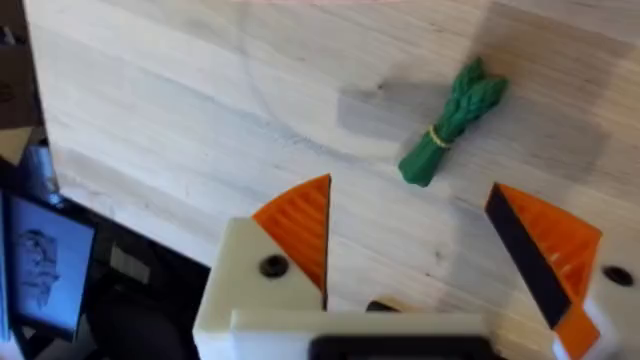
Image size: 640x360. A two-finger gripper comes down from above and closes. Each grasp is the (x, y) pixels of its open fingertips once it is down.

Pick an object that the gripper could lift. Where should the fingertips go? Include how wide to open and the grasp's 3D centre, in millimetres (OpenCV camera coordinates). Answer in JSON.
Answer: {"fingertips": [[423, 108], [471, 140]], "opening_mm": 42, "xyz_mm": [96, -44, 269]}

